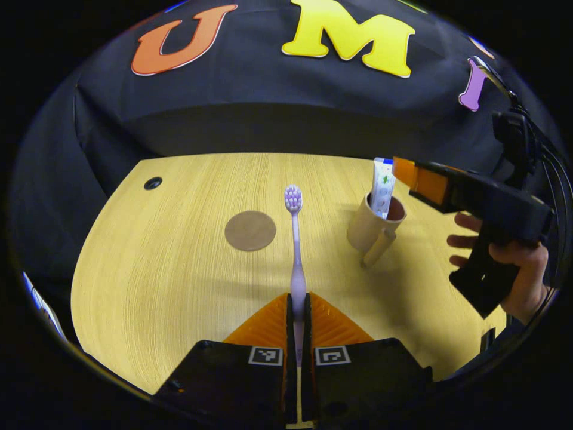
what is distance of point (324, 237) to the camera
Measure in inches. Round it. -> Close to 13 in.
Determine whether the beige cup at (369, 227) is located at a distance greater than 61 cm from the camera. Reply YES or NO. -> NO
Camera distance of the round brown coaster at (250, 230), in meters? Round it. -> Somewhere near 0.34 m.
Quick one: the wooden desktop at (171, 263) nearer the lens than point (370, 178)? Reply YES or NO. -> YES
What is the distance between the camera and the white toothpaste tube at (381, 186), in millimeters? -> About 250 mm from the camera.
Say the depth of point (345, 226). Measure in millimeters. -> 359 mm from the camera.
